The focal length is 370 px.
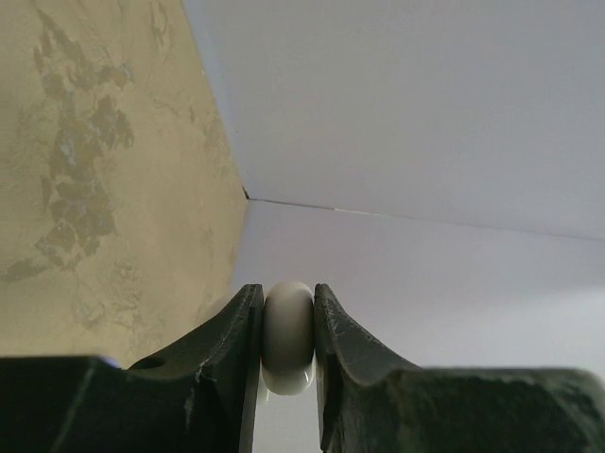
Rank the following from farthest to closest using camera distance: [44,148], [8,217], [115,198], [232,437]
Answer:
[115,198], [44,148], [8,217], [232,437]

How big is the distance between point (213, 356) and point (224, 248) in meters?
0.671

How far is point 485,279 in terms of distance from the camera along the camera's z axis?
85.5 cm

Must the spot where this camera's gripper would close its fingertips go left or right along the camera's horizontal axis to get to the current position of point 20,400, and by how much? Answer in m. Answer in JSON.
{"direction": "left", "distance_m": 0.016}

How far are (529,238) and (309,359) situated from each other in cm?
93.2

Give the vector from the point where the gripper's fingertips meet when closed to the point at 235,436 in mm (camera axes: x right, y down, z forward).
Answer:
(-9, 24, -62)

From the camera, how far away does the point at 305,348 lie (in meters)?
0.133

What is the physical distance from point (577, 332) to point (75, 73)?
39.86 inches

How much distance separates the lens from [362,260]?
0.871 meters

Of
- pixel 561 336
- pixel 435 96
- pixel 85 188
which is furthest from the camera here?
pixel 561 336

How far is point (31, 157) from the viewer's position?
0.234m

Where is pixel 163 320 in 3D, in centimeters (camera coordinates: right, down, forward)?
(-18.7, 11.7, 47.4)

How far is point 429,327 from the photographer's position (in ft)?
2.669

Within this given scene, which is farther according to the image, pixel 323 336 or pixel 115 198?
pixel 115 198

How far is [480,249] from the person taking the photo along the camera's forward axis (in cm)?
88.1

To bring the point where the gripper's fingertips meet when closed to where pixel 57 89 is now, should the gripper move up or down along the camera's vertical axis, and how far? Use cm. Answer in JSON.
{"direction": "up", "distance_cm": 12.1}

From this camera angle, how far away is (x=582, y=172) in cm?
65.5

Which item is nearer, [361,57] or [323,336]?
[323,336]

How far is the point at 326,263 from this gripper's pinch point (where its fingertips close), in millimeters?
722

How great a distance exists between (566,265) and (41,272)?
3.324 feet

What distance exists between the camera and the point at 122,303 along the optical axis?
0.368m

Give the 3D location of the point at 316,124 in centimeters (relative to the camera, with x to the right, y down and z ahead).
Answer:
(1.5, -18.1, 62.9)

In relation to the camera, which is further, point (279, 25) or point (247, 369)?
point (279, 25)

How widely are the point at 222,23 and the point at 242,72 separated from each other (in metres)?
0.081

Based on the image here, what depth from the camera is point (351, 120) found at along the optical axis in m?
0.610

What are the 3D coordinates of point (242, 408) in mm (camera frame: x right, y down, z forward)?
(-17, 47, 96)

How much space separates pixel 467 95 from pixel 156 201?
0.449 metres
